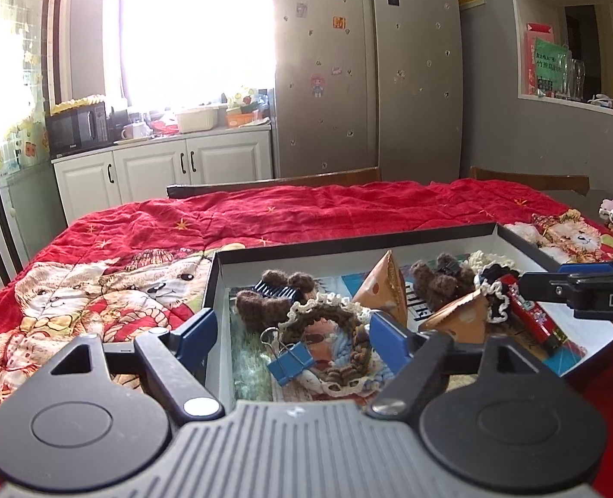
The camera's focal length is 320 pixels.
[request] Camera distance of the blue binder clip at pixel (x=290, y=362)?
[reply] 18.2 cm
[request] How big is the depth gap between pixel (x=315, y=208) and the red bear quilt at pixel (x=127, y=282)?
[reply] 15.8 cm
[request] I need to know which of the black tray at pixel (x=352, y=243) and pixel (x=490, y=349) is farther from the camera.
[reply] The black tray at pixel (x=352, y=243)
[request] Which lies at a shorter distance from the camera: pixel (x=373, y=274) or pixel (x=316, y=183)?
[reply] Pixel (x=373, y=274)
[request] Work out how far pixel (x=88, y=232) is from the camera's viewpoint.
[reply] 42.8 cm
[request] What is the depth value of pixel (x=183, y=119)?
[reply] 158.8 cm
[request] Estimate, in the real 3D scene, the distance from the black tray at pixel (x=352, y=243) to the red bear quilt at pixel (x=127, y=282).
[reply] 24.5 cm
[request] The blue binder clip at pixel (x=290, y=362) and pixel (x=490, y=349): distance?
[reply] 12.6 cm
